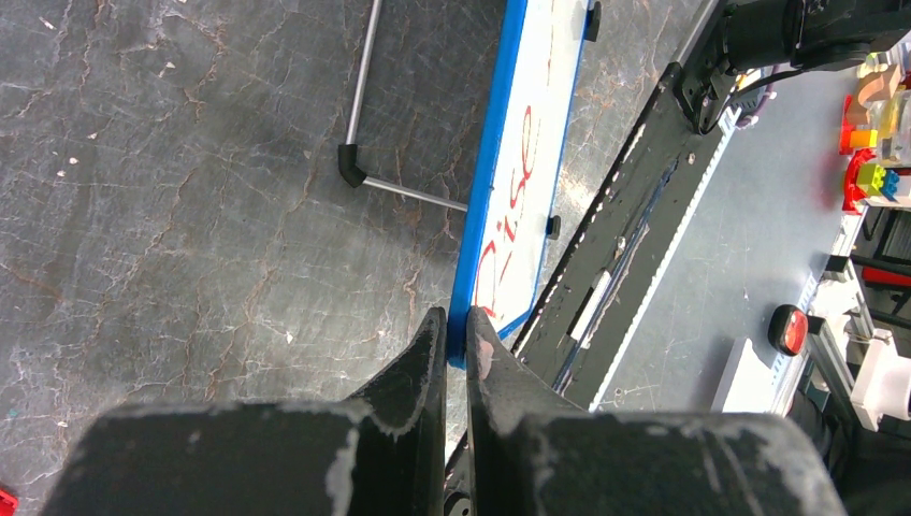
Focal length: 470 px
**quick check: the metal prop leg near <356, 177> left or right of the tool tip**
left

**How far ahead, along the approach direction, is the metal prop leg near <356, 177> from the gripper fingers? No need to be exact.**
132 mm

